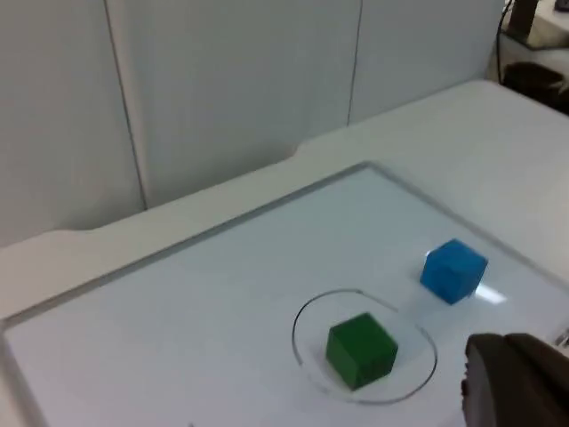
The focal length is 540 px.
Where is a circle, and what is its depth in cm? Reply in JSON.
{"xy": [336, 306], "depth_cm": 63.2}
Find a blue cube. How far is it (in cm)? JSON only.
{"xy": [453, 270], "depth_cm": 61.5}
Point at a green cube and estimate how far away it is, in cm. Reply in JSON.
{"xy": [360, 349], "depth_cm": 52.6}
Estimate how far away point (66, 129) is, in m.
0.662
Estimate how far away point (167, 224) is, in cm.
74.4
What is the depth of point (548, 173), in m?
0.887
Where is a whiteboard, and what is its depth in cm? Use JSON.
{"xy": [179, 340], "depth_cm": 58.7}
